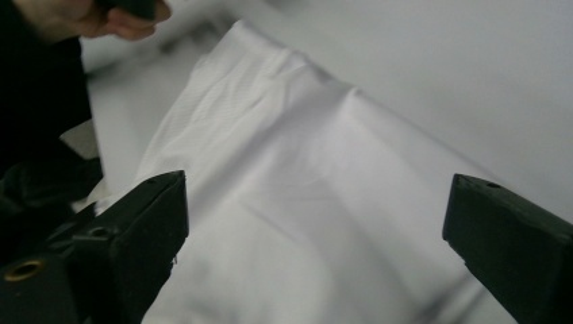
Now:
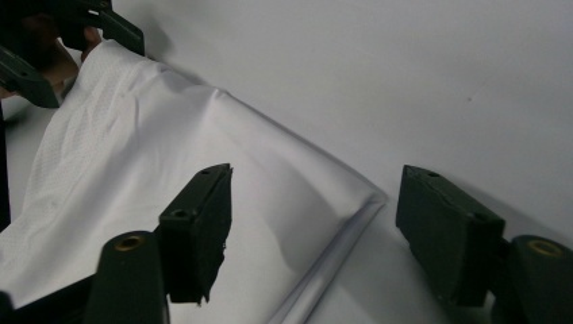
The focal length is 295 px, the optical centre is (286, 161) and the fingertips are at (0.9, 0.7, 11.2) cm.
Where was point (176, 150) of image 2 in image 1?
[313, 135]
